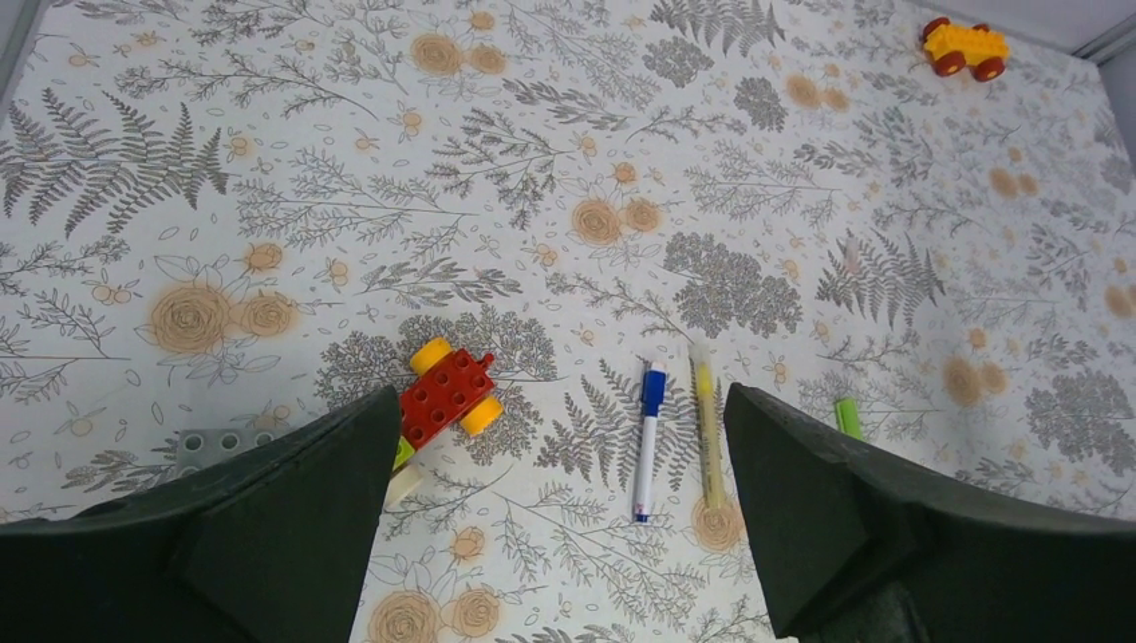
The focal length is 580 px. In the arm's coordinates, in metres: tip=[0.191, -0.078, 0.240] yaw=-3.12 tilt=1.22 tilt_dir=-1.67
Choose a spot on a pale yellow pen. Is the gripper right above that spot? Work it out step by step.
Pale yellow pen: pixel (699, 354)
Where the gripper would land: (451, 473)
Gap right in the image ≈ 0.181 m
Gap up in the image ≈ 0.093 m
Image right, in the arm's axes = (cos(yaw), sin(yaw)) = (cos(-3.12), sin(-3.12)) = (-1.000, -0.022)
Image up, in the arm's axes = (-sin(yaw), cos(yaw)) = (0.022, -1.000)
Move = gap right × image right + gap up × image up = 0.181 × (-1.000, -0.022) + 0.093 × (0.022, -1.000) = (-0.179, -0.097) m
Goal = tip + move = (0.191, -0.078) + (-0.179, -0.097) = (0.012, -0.175) m
Length of the move = √((-0.179)² + (-0.097)²) = 0.204 m
Lined up (within 0.02 m)? 0.204 ≥ 0.02, so no
